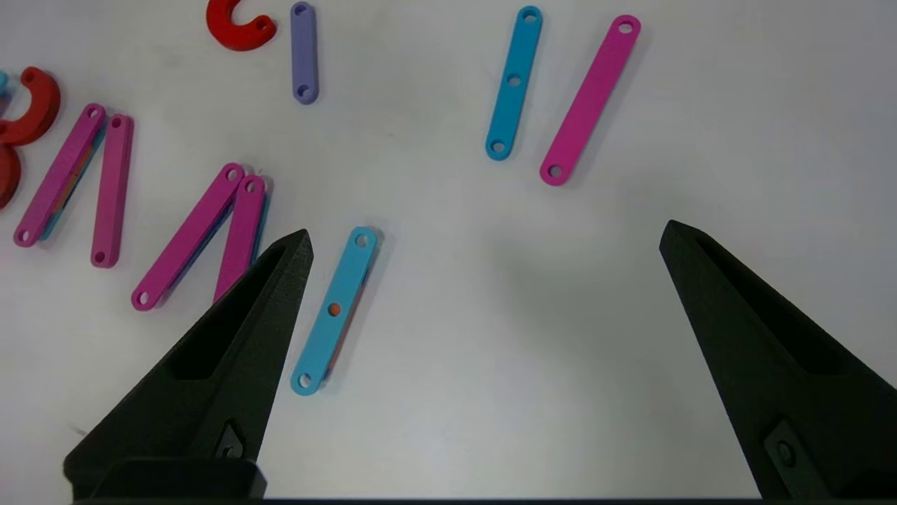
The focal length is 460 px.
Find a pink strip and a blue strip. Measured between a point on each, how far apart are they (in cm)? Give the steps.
Pink strip: at (79, 142), depth: about 37.0 cm
Blue strip: at (310, 374), depth: about 30.1 cm
Gap across the image: about 27.2 cm
Depth gap = 37.0 - 30.1 = 6.9 cm
Straight-line distance = sqrt(gap across the image^2 + depth gap^2) = sqrt(27.2^2 + 6.9^2) = 28.1 cm
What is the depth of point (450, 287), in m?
0.309
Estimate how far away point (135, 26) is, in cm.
39.7
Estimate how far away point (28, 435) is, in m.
0.341
